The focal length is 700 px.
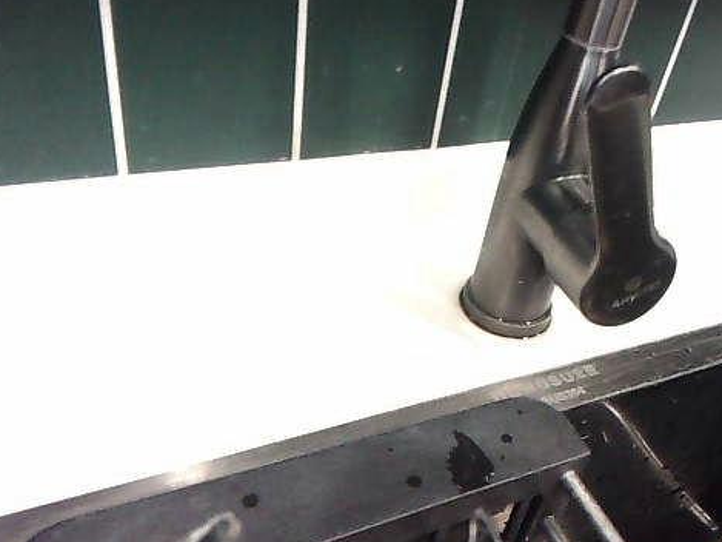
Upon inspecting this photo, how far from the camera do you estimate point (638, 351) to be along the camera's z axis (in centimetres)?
33.9

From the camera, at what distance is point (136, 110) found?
12.08 inches

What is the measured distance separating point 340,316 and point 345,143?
88mm

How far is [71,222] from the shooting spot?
32.4cm

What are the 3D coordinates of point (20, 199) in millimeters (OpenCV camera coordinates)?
(-144, -31, 312)

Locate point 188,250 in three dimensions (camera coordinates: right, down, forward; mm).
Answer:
(-84, -10, 351)

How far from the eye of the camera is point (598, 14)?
0.259 m

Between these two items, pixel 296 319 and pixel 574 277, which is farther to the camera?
pixel 296 319

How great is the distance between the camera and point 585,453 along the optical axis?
0.283 m

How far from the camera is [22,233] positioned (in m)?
0.318

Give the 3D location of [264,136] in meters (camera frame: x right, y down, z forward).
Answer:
(-0.046, -0.064, 0.337)

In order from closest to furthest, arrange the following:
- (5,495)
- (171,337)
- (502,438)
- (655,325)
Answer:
(5,495), (502,438), (171,337), (655,325)

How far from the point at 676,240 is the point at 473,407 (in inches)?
8.54

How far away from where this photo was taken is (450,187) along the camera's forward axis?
15.17 inches

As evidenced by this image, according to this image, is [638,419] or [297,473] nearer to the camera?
[297,473]

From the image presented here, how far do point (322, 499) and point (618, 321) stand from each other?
0.438 feet

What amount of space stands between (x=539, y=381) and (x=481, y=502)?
0.233 feet

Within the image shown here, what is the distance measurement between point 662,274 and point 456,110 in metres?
0.152

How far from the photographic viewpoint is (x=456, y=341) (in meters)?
0.341

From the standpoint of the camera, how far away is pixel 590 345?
34.7 centimetres

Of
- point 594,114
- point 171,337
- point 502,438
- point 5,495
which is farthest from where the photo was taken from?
point 171,337

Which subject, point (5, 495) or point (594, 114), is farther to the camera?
point (5, 495)

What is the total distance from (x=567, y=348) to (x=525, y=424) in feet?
0.218
